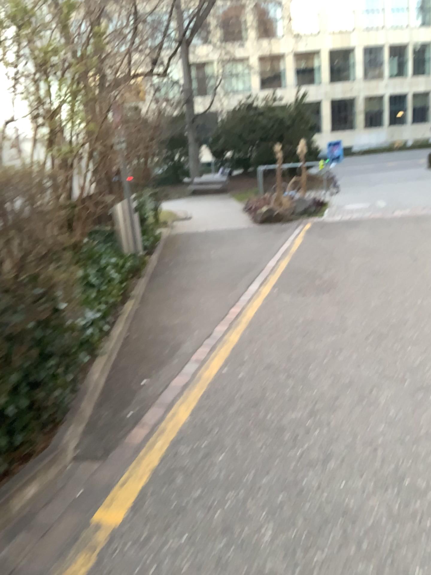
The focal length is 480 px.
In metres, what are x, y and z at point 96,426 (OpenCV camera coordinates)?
(-0.71, 0.87, 2.88)

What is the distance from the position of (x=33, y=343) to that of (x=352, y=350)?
7.67ft

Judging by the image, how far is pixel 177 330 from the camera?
14.6 ft

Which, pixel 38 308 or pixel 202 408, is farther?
pixel 202 408

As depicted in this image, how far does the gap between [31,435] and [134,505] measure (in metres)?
0.68

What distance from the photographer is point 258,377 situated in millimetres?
3377

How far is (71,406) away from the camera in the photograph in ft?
9.66

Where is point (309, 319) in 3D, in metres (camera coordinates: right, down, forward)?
(0.89, 0.35, 4.51)

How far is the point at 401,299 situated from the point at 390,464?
2766 mm

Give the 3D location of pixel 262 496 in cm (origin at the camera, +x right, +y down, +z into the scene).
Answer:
(22, 97, 216)

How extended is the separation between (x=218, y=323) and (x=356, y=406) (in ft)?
6.42

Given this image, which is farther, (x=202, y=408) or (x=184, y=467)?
(x=202, y=408)

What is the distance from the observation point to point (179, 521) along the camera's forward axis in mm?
2059

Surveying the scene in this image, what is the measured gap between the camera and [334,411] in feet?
9.23

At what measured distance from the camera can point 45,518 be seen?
2.15m

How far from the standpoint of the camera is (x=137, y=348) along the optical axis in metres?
4.09

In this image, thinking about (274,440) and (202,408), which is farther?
(202,408)

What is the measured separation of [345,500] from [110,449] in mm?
1285

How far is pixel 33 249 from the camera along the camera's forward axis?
2.41 meters

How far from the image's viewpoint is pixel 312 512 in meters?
2.03

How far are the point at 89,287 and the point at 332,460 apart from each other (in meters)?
3.16
